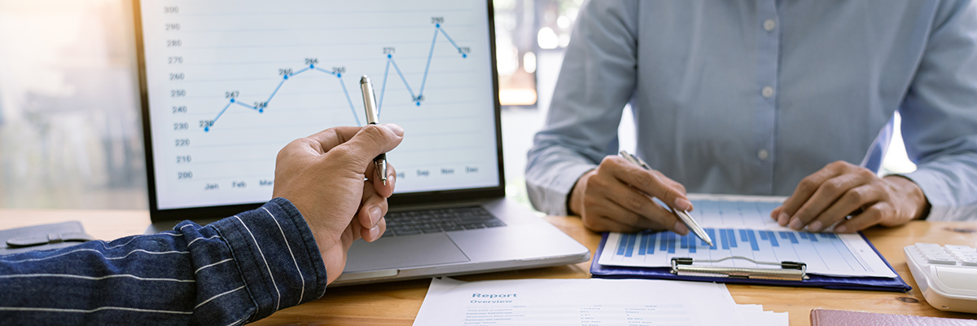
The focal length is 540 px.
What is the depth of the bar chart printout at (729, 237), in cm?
64.2
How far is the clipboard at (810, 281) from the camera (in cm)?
54.6
